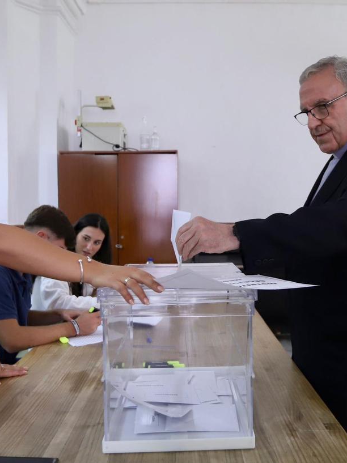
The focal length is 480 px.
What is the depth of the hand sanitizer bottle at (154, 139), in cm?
493.8
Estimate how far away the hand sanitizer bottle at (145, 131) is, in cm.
491.4
